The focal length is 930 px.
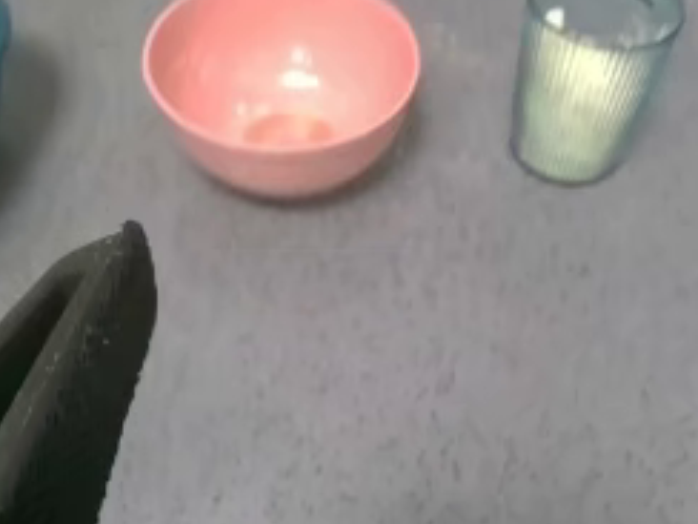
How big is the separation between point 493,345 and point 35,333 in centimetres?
38.5

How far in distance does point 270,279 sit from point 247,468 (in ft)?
0.36

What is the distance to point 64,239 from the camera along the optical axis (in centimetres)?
50.5

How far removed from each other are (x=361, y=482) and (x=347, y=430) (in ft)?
0.09

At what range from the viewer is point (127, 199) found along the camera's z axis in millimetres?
525

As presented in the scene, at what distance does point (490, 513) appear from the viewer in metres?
0.41

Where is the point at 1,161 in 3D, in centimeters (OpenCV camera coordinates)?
(-19.4, -5.5, 54.1)

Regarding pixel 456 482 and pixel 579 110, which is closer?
pixel 456 482

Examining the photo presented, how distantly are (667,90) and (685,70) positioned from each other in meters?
0.03

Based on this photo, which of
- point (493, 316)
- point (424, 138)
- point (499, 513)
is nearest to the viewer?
point (499, 513)

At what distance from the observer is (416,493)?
0.41 meters

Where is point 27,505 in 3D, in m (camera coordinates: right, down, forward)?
(-0.028, 0.021, 0.080)

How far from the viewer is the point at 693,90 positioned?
1.957 ft

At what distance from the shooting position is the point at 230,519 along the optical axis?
402 mm

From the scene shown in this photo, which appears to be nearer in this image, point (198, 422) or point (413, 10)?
point (198, 422)

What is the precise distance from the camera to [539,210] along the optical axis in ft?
1.72

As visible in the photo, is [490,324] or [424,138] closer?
[490,324]

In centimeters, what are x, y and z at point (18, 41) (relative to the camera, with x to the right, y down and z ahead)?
(-20.7, -13.8, 61.1)

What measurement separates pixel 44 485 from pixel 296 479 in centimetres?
34.1

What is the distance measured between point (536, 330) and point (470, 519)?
0.367 feet

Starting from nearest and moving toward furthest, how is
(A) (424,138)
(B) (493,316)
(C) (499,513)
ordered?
(C) (499,513) → (B) (493,316) → (A) (424,138)

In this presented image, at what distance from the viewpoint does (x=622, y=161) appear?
55.0cm

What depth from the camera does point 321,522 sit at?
0.40 meters
